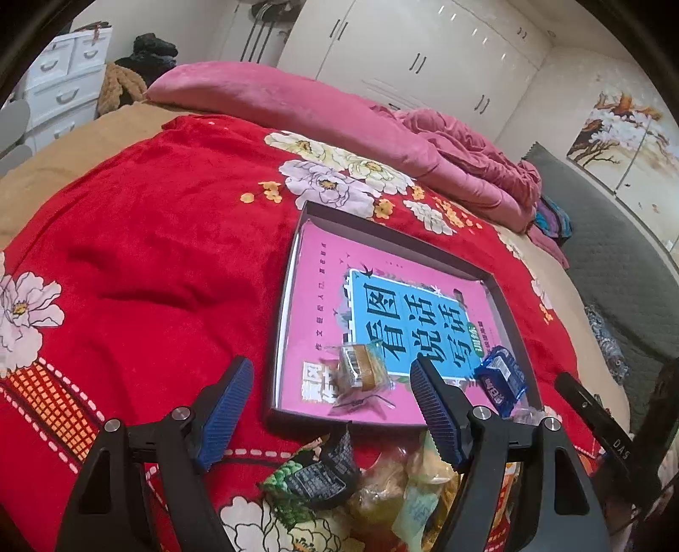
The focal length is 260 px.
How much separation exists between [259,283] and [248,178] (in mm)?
178

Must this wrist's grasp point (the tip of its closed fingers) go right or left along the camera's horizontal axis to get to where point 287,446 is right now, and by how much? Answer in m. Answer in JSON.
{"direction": "left", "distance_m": 0.029}

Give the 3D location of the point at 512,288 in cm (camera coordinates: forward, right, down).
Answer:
(40.9, 33.3, -0.5)

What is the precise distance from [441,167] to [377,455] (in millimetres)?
696

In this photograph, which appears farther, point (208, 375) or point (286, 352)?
point (286, 352)

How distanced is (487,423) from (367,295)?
20.4 centimetres

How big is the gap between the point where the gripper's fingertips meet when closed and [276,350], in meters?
0.04

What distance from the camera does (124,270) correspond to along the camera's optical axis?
16.5 cm

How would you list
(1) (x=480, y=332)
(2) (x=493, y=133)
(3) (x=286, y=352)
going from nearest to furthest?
(3) (x=286, y=352) < (1) (x=480, y=332) < (2) (x=493, y=133)

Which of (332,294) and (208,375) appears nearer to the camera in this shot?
(208,375)

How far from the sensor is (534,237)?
3.532 feet

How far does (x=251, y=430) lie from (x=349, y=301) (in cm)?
15.0

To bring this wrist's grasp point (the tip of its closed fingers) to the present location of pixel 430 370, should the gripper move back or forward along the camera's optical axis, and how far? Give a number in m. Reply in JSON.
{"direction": "back", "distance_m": 0.030}

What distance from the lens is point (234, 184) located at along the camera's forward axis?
0.968ft

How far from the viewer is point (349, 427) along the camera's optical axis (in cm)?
14.8

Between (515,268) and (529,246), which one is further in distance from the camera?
(529,246)

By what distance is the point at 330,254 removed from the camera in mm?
279

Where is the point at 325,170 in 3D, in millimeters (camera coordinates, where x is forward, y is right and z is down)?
(385, -14, -191)

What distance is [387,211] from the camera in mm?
376

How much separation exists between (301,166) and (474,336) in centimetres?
34.5

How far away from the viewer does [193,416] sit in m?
0.07

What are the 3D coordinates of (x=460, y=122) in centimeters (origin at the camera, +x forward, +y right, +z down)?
(80.4, 50.5, -67.7)

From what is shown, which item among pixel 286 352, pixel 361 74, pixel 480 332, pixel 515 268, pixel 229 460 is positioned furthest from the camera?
pixel 361 74

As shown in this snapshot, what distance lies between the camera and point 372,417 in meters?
0.18

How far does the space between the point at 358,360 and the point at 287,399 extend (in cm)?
5.6

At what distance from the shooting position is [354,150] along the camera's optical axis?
21.01 inches

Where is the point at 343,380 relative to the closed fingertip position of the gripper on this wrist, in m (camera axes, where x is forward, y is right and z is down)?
(0.045, 0.007, 0.027)
